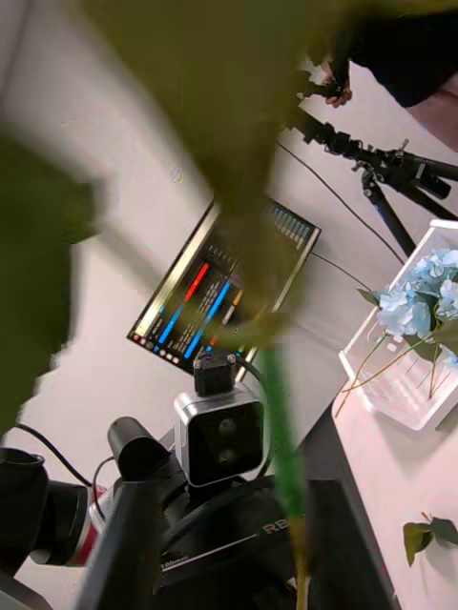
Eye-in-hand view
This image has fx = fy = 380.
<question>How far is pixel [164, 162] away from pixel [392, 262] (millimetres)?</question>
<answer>roughly 1526 millimetres</answer>
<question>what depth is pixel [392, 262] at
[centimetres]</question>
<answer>roughly 233.5 centimetres</answer>
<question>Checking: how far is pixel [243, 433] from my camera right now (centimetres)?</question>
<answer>roughly 18.2 centimetres</answer>
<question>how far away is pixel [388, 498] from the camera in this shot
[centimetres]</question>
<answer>roughly 67.8 centimetres</answer>
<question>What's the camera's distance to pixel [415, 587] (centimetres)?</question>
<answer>roughly 54.4 centimetres</answer>
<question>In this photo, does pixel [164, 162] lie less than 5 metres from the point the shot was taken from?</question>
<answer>yes</answer>
